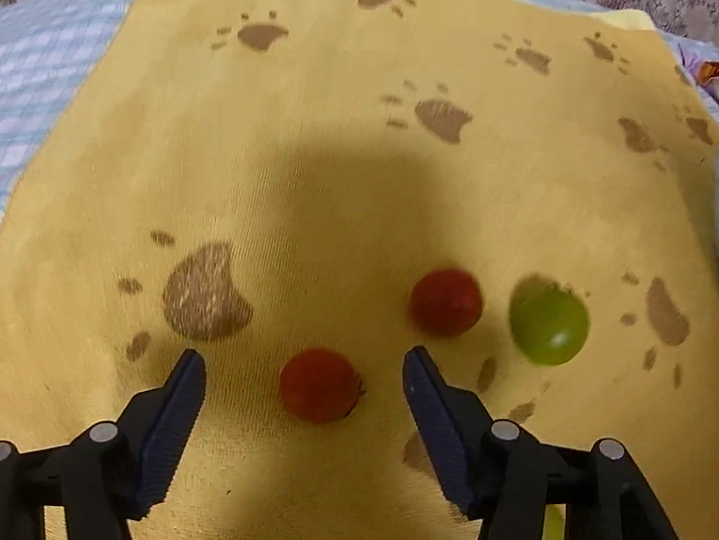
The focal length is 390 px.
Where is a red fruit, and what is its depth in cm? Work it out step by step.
Location: (320, 385)
Edge pixels: (279, 385), (360, 385)
Span in the image = 360 - 279 = 81 px
Actual span ≈ 2.7 cm
Depth = focal length * actual span / span in the image = 390 * 2.7 / 81 = 13.0 cm
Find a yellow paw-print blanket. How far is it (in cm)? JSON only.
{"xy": [282, 144], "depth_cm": 19.7}
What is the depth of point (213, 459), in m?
0.121
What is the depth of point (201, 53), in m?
0.251
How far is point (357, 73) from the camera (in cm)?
23.8
